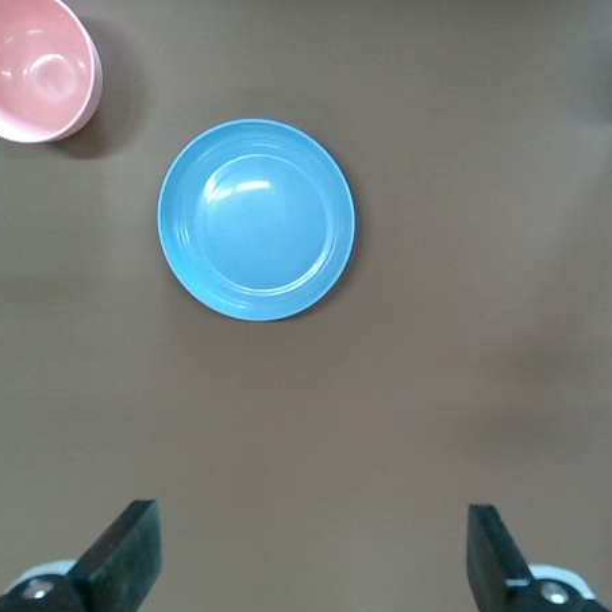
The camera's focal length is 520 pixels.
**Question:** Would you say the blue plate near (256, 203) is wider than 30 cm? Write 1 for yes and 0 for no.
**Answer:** 0

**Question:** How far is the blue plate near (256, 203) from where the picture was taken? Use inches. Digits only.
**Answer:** 21.2

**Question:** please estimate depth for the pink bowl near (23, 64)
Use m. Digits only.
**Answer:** 0.516

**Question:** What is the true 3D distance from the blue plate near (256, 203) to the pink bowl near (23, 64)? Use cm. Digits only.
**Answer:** 26.6

